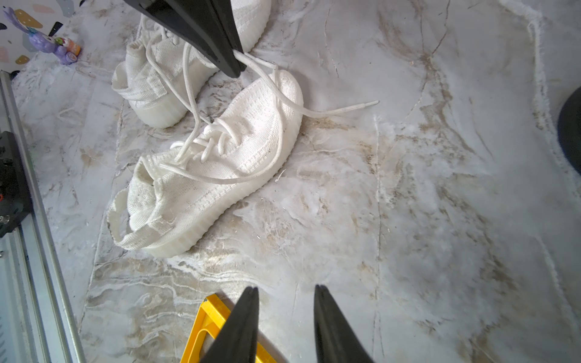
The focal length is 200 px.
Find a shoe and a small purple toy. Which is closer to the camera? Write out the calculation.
Shoe: pixel (186, 183), depth ~ 19.3 cm
Small purple toy: pixel (63, 47), depth ~ 38.4 cm
Comparison: 19.3 < 38.4
Closer to the camera: shoe
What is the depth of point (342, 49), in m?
0.25
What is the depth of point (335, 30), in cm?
25.7
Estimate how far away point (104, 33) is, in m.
0.40
